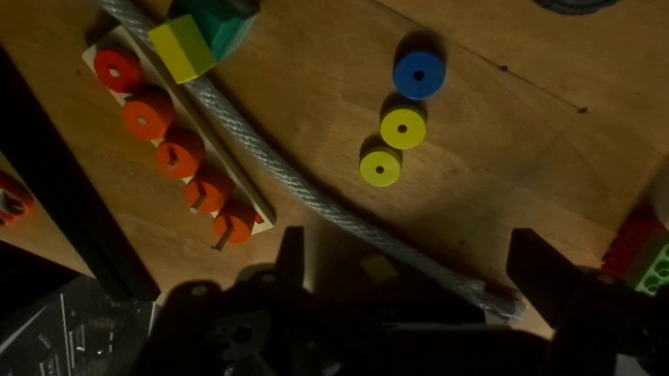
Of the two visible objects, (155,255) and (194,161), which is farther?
(155,255)

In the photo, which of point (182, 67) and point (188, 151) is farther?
point (188, 151)

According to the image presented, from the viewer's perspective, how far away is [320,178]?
35.6 cm

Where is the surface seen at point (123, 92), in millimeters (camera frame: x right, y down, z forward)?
(-175, -80, 314)

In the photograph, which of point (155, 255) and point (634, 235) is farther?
point (155, 255)

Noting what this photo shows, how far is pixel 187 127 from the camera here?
1.094 ft

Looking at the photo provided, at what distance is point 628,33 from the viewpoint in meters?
0.249

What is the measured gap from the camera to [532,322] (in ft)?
1.335

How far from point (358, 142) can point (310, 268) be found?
0.548 ft

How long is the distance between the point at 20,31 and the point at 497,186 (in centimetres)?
42.7

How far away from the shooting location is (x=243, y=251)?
431 mm

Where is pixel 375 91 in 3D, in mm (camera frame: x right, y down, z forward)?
(31, -77, 301)

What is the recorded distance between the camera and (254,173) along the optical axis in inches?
14.41

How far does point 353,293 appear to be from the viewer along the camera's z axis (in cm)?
43.5

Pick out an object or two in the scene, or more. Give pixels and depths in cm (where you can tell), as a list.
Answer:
- green block (222,28): 24.4 cm
- grey rope (292,179)
- pale wooden board (261,225): 39.0 cm
- redder ring (116,69)
- yellow block (180,49): 23.4 cm
- blue disc (419,74): 28.0 cm

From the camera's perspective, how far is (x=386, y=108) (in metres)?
0.306

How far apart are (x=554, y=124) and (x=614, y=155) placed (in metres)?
0.054

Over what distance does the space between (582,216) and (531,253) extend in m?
0.232
